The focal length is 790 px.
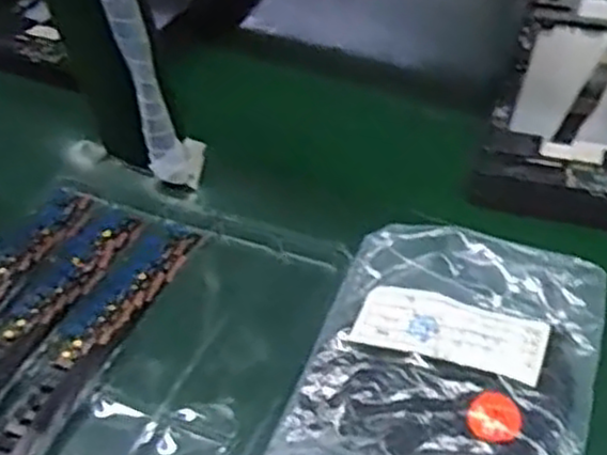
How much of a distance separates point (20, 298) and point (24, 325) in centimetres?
2.2

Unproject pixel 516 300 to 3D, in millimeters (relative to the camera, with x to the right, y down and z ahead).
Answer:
(113, 39, 411)

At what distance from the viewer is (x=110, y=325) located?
1.513 feet

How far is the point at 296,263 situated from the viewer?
0.475m

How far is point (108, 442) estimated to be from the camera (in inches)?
16.01

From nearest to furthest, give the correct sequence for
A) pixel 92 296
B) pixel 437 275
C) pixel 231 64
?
pixel 437 275 < pixel 92 296 < pixel 231 64

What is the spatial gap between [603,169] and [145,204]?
0.292 metres

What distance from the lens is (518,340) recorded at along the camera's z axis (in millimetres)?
395

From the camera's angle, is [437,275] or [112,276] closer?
[437,275]

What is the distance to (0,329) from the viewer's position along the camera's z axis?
0.468m

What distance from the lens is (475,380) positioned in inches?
15.13

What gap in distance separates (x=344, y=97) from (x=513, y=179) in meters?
0.177

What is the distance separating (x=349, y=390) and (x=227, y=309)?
0.315 feet

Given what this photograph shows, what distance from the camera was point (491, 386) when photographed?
38.1 cm

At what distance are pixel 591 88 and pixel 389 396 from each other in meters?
0.272

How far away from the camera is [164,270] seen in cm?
48.5

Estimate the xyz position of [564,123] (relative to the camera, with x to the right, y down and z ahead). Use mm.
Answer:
(170, -68, 506)

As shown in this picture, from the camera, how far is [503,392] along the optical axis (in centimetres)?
37.8

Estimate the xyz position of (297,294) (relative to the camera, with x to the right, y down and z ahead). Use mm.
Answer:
(-3, 39, 460)

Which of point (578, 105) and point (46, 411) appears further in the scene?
point (578, 105)

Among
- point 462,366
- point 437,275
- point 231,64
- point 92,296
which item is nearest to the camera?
point 462,366

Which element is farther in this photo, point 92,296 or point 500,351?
point 92,296

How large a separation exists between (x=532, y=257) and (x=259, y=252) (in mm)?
164
